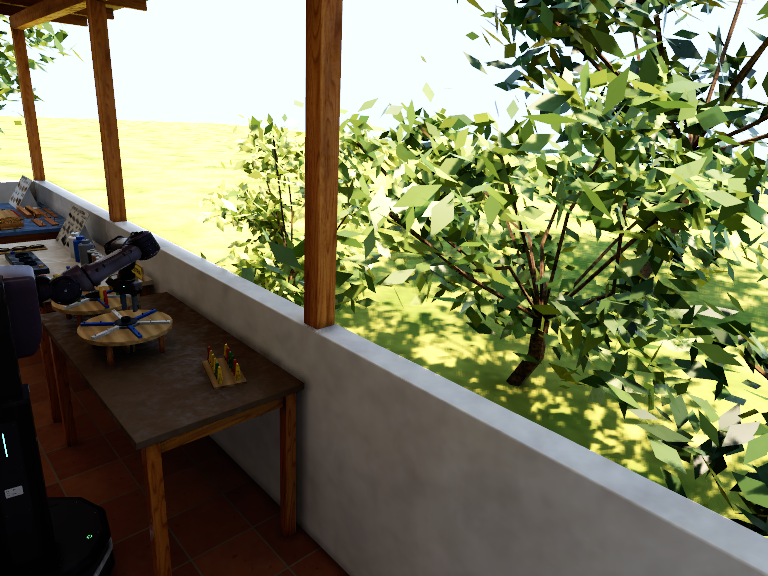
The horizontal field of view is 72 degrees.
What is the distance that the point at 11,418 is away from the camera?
1.610m

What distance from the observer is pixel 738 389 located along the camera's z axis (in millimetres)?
4207

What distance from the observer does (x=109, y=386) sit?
6.643ft

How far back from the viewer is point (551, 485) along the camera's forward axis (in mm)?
1351

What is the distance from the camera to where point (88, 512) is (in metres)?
2.070

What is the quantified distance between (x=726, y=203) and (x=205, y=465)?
2767 millimetres

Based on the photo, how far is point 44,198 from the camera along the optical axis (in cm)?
508.8

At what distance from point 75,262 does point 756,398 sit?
507.8cm

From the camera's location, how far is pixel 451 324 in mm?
5217

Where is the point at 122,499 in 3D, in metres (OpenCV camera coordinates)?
(-1.250, 1.011, 2.509)

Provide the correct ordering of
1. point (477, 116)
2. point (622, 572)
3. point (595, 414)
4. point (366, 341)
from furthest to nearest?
1. point (595, 414)
2. point (477, 116)
3. point (366, 341)
4. point (622, 572)

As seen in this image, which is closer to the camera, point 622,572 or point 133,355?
point 622,572

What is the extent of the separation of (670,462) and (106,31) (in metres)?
3.921

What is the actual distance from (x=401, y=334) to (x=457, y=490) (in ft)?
10.850

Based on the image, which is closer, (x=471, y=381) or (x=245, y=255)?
(x=471, y=381)

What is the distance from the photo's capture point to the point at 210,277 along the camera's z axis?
2638mm

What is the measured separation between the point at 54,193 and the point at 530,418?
450.8cm

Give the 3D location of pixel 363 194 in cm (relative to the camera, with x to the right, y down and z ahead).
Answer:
(-10.4, -47.6, 267.2)

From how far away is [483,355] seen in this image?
456.3 cm

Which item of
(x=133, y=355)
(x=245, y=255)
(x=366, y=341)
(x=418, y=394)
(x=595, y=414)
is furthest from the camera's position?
(x=245, y=255)

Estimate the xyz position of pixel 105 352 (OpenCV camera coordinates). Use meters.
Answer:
(-1.219, 0.282, 2.297)

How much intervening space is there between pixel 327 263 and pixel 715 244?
10.172 ft

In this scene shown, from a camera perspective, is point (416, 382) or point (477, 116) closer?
point (416, 382)
